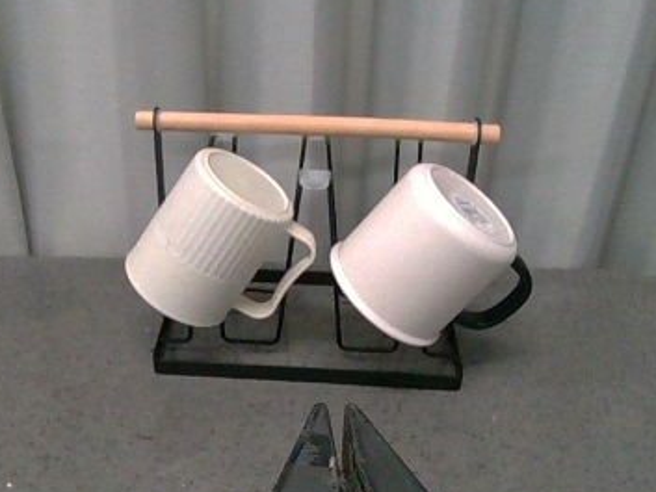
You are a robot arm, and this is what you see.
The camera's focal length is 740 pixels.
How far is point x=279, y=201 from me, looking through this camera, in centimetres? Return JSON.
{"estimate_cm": 50}

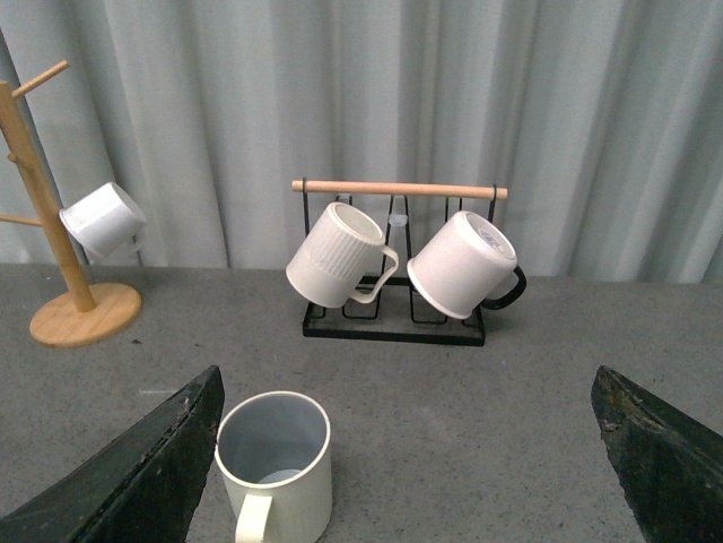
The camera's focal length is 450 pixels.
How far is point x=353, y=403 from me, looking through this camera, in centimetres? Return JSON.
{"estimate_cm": 47}

